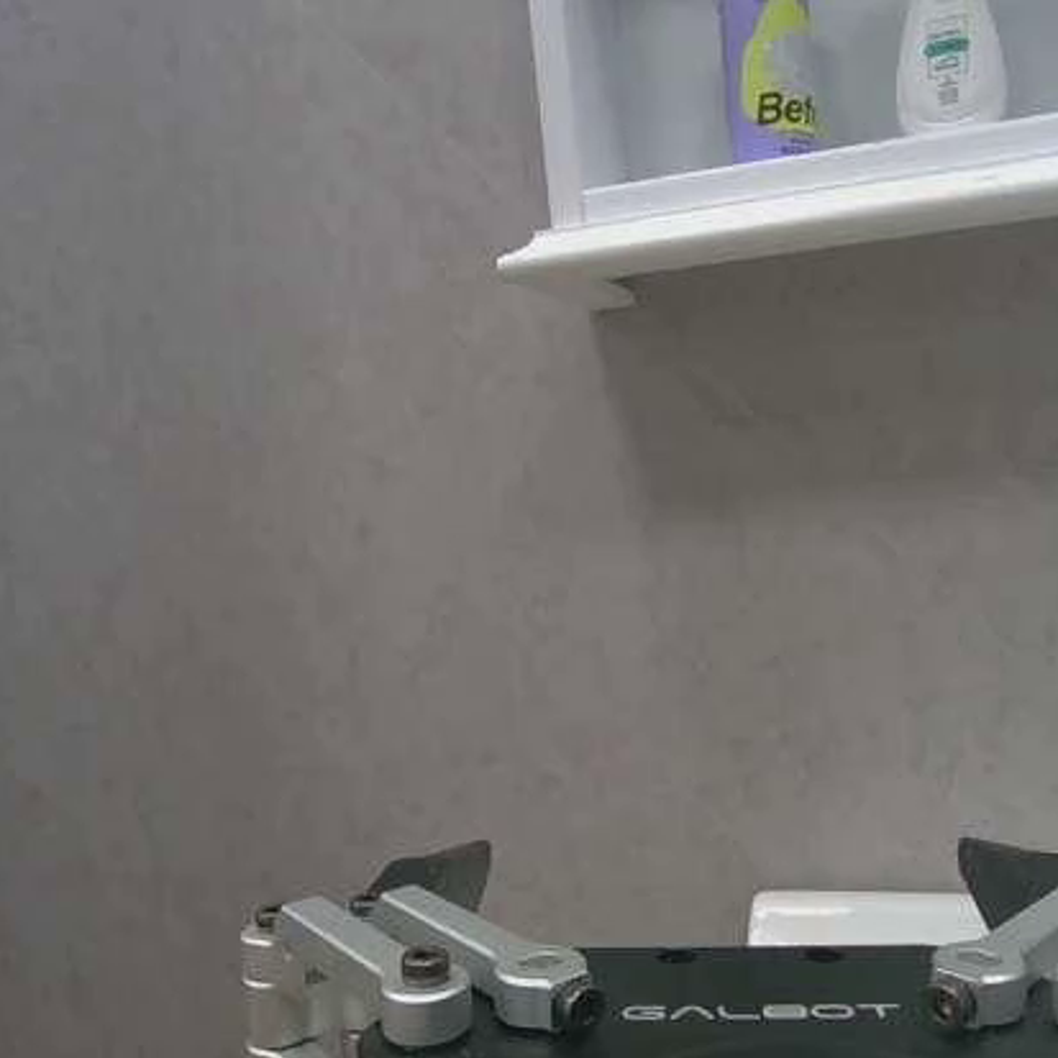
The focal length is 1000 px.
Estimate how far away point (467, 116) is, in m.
0.60
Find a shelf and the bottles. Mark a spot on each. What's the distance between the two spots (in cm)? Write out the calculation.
Shelf: pixel (877, 193), depth ≈ 43.8 cm
Bottles: pixel (772, 47), depth ≈ 48.1 cm
Offset across the image ≈ 9.9 cm
Depth offset = 48.1 - 43.8 = 4.3 cm
Distance = √(offset across the image² + depth offset²) = √(9.9² + 4.3²) = 10.8 cm
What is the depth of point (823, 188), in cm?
45.5
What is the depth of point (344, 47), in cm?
61.0
